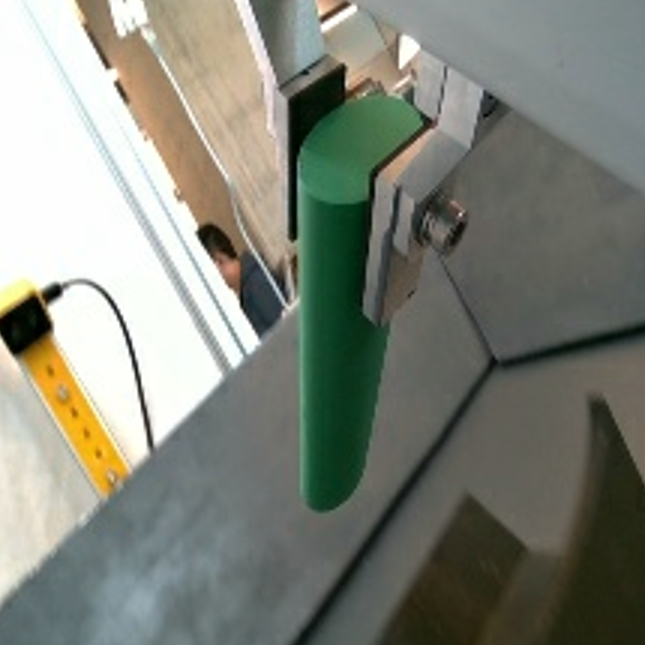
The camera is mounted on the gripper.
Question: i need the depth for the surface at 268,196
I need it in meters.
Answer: 3.135

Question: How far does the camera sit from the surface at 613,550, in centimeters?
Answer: 17.1

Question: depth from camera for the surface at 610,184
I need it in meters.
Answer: 0.381

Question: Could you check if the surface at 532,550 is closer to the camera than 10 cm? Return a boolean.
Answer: false

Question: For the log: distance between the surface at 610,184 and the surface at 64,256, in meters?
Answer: 0.544

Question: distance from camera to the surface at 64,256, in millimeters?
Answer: 527

